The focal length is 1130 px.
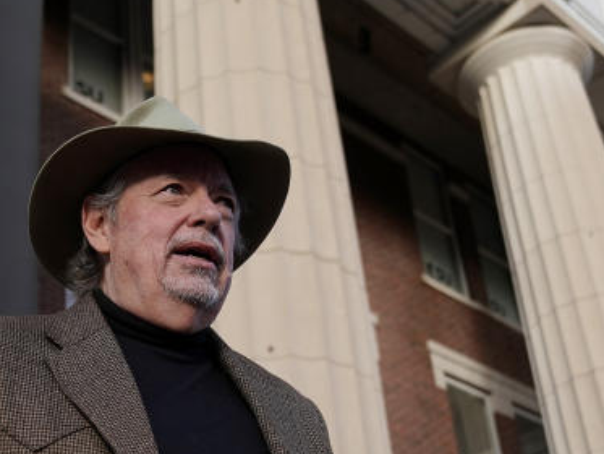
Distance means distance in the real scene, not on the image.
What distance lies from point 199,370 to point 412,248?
12.8m

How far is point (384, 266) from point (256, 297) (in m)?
8.17

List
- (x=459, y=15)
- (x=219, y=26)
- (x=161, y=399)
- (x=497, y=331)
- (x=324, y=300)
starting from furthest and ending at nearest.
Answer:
(x=497, y=331)
(x=459, y=15)
(x=219, y=26)
(x=324, y=300)
(x=161, y=399)

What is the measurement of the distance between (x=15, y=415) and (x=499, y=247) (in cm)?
1546

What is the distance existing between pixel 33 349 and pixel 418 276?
41.8 feet

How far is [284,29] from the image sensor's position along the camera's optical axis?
7.70 meters

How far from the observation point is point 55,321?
91.2 inches

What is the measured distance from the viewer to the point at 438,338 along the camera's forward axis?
14.4 meters

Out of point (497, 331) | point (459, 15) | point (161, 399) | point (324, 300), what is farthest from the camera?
point (497, 331)

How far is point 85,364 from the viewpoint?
84.8 inches

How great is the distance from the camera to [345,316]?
6.48 metres

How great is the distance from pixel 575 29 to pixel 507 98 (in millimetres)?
1209

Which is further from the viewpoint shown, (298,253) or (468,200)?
(468,200)

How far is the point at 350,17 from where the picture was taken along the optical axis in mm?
14165

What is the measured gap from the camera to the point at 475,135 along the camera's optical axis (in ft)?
54.8

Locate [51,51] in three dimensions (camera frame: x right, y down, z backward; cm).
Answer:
(-260, -181, -1187)

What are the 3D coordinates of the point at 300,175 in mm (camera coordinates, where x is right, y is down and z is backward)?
(-9, -312, -7037)

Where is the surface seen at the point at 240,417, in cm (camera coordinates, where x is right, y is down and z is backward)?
(-12, 39, -228)

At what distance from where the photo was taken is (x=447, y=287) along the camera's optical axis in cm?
1527

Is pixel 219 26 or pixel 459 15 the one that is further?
pixel 459 15

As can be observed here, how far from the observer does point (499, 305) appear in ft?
53.5

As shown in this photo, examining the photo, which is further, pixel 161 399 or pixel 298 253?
pixel 298 253

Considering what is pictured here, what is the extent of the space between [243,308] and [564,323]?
17.6ft
